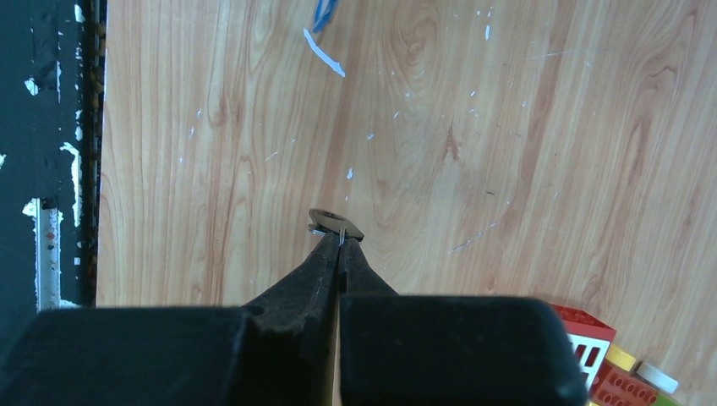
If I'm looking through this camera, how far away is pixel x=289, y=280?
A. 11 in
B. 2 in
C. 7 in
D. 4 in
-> D. 4 in
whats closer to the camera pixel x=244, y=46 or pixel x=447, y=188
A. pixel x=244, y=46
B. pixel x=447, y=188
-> A. pixel x=244, y=46
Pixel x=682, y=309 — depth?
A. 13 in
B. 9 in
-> A. 13 in
